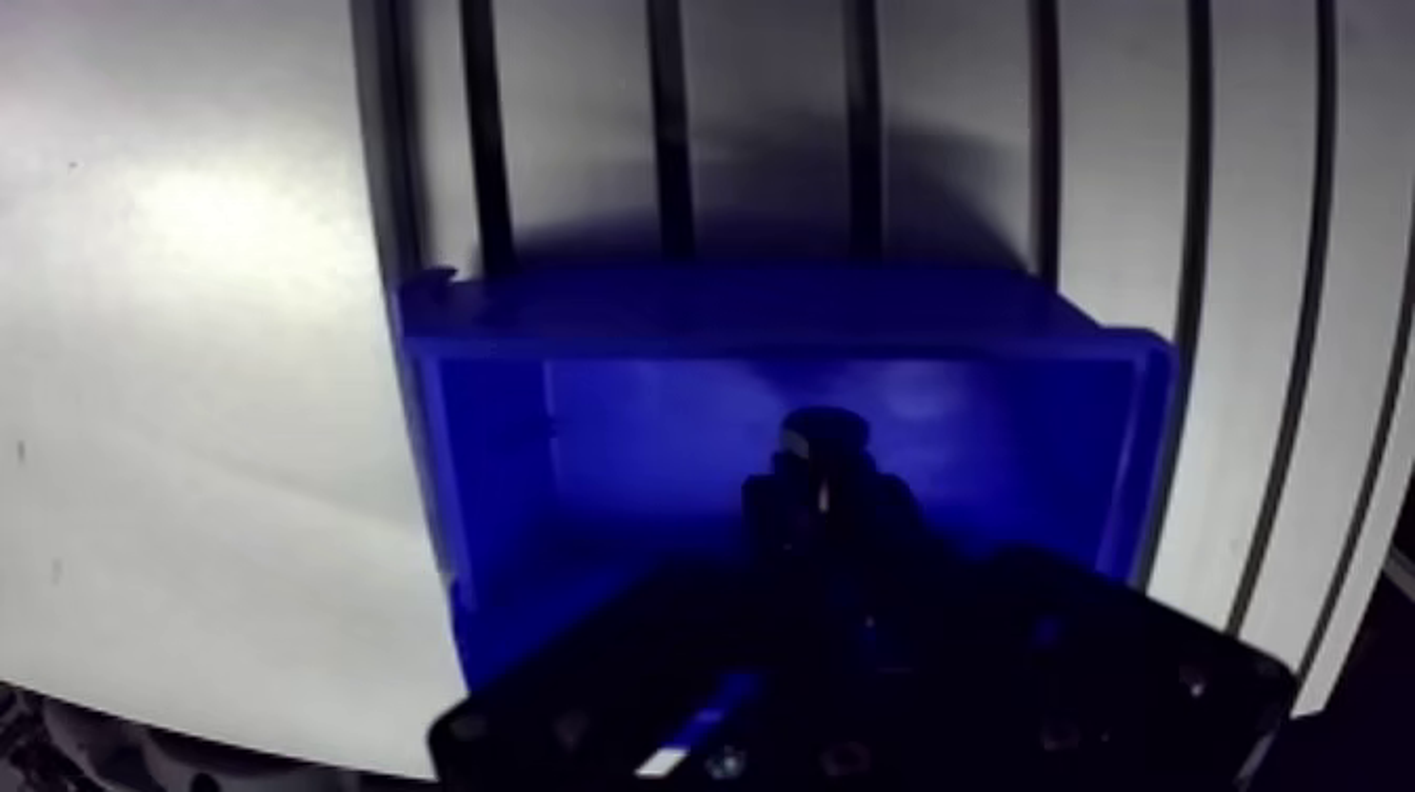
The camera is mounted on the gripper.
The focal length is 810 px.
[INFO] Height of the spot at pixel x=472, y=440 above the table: 22 mm
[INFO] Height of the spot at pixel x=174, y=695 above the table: 0 mm
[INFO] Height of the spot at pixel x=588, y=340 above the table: 65 mm
